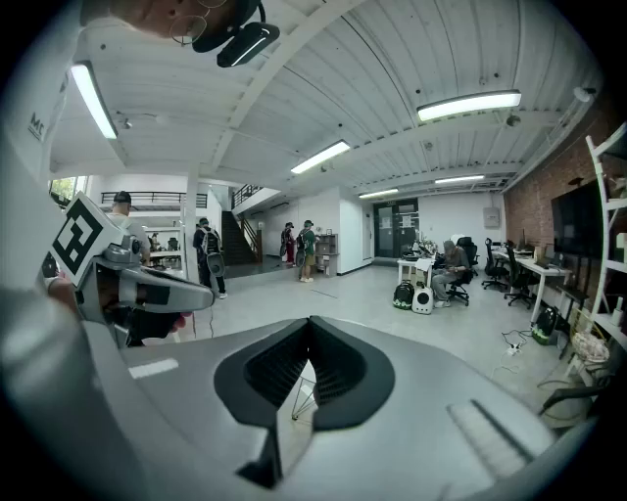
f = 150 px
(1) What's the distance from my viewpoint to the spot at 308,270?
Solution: About 13.0 feet.
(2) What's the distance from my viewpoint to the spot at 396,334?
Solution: About 4.9 feet.
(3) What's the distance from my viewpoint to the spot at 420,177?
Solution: About 10.1 feet.
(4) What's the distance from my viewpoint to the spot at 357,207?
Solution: About 16.0 feet.
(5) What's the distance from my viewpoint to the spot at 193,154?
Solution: About 7.0 feet.
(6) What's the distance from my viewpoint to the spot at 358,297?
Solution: About 9.0 feet.
